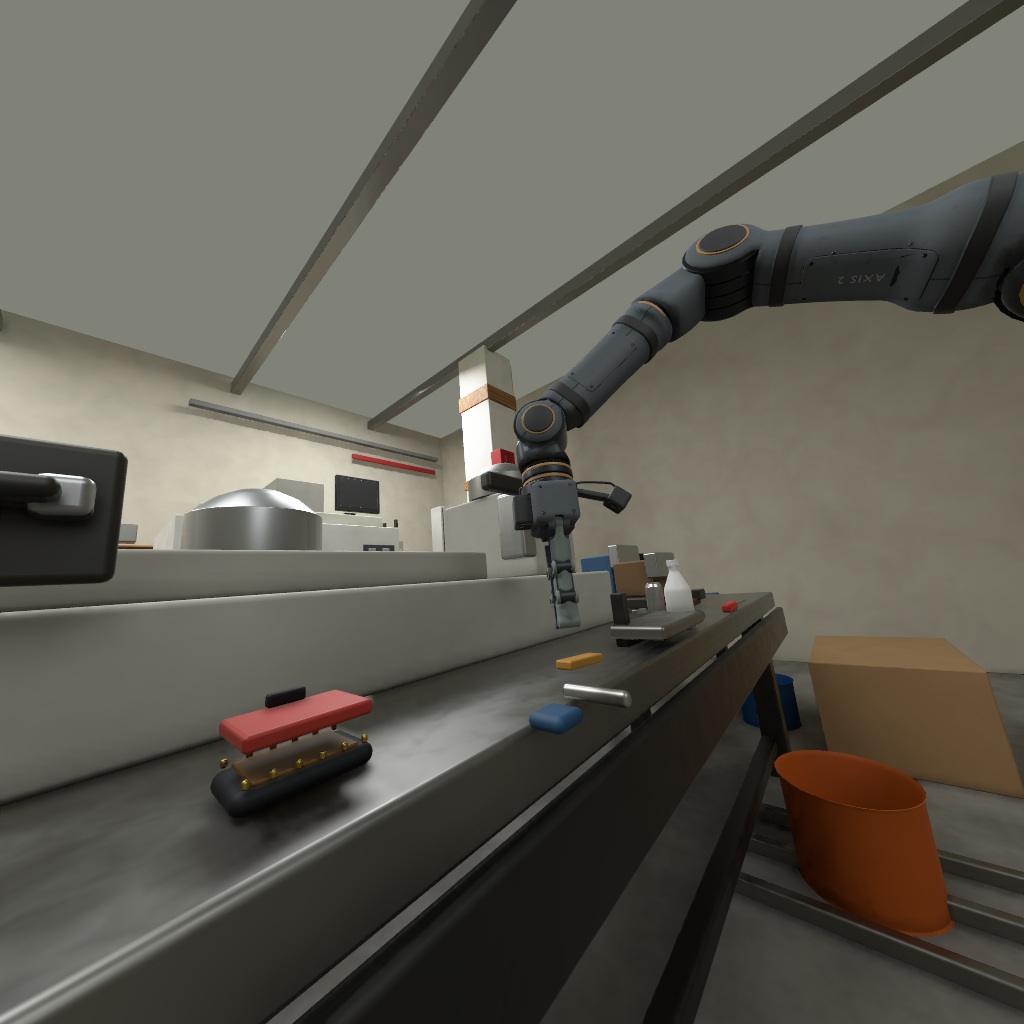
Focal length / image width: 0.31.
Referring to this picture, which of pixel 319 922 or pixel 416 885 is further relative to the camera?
pixel 416 885

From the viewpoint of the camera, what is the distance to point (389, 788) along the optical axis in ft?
1.043

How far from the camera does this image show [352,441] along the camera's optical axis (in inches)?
240.24

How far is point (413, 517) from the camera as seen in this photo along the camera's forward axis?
275.25 inches

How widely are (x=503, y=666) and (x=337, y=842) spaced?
0.509 meters

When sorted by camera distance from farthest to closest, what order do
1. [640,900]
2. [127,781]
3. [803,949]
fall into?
[640,900] > [803,949] > [127,781]

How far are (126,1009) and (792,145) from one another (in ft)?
14.535

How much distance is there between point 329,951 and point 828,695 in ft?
8.018

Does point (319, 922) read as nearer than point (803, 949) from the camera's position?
Yes

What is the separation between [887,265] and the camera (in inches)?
14.94

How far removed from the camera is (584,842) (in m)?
0.409

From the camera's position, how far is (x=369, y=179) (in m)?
2.652

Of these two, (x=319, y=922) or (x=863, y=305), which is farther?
(x=863, y=305)

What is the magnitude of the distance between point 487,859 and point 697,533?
462.0 cm

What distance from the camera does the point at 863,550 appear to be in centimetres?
342.7

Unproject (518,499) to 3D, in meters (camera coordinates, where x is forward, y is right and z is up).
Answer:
(0.436, 0.008, 0.015)

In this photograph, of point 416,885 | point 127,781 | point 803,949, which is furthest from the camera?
point 803,949

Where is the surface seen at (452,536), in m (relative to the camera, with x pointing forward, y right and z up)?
(1.424, -0.230, -0.095)

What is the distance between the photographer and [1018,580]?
2842mm

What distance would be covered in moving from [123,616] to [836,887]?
1.837 metres

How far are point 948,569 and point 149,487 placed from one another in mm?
8039

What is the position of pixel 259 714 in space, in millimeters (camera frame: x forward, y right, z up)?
(354, -243, -195)

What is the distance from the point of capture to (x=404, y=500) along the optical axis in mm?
6914
